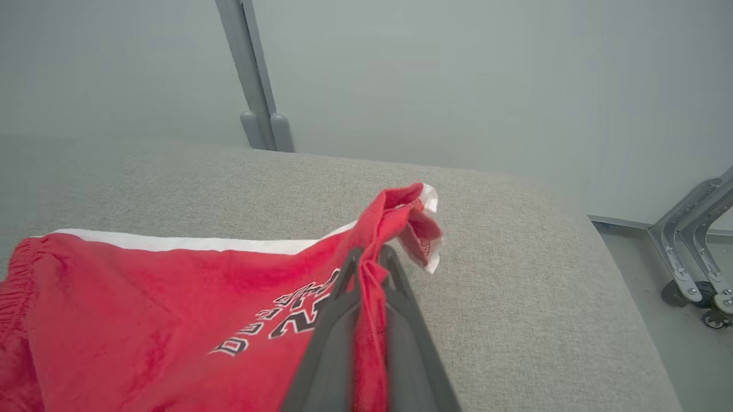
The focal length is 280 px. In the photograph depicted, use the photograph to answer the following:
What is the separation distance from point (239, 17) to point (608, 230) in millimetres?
990

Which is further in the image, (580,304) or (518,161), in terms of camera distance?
(518,161)

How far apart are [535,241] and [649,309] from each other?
622 millimetres

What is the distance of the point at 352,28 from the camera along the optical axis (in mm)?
480

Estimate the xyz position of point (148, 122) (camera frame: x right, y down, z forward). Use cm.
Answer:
(-53.5, -26.2, 67.7)

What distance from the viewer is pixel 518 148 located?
0.605 m

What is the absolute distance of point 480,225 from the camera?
0.269 metres

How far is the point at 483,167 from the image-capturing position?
25.81 inches

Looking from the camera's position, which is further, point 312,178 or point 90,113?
point 90,113

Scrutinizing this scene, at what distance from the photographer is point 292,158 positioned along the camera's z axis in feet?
1.087

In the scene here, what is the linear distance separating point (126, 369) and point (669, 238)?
1.039m

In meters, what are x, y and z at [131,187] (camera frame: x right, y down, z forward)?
(-0.236, -0.042, 0.278)

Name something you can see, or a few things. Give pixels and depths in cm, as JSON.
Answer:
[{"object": "cloth", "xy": [143, 297], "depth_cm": 17.9}]

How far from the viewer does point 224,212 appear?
260mm

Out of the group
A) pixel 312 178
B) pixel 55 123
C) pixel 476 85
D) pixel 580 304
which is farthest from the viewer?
pixel 55 123

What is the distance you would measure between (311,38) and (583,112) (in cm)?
51.9

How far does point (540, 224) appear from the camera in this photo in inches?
11.10

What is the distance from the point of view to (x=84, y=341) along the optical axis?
6.17 inches
